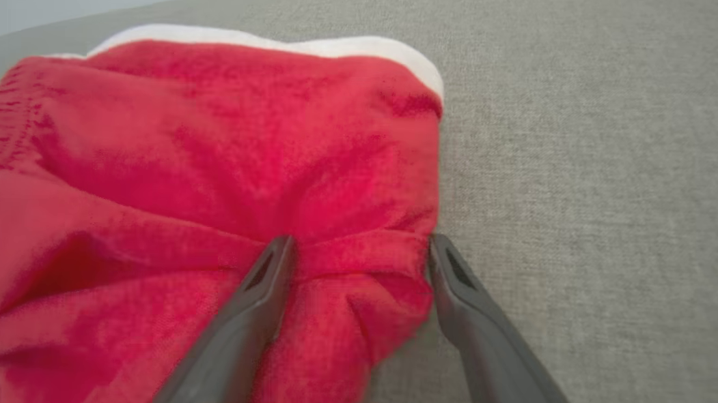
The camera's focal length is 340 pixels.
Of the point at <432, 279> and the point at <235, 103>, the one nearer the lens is the point at <432, 279>.
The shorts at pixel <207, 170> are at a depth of four inches.
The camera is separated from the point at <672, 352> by three inches.
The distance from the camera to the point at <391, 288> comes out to four inches.
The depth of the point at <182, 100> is four inches.
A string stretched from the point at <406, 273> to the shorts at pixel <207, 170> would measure three inches.
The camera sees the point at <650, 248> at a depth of four inches.
